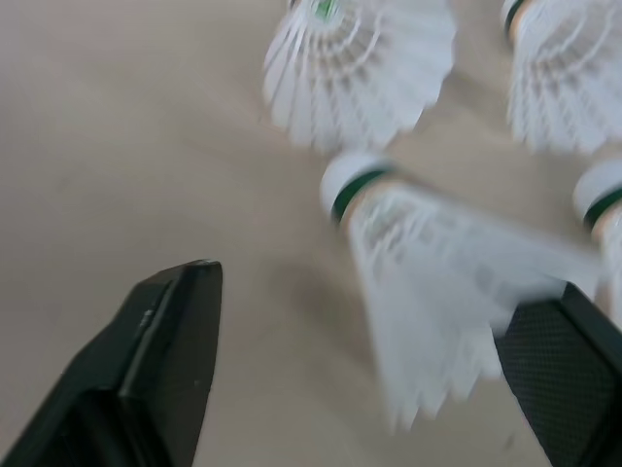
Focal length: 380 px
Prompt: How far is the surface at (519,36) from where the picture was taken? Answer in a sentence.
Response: The image puts the surface at (519,36) at a depth of 0.156 metres.

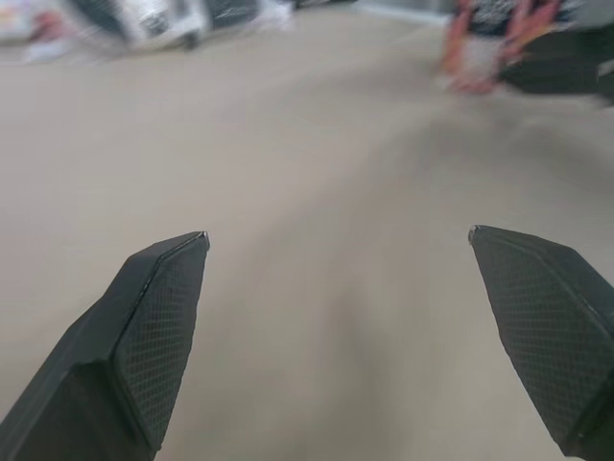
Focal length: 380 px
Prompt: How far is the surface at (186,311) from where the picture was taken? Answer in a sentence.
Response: The image puts the surface at (186,311) at a depth of 0.084 metres.

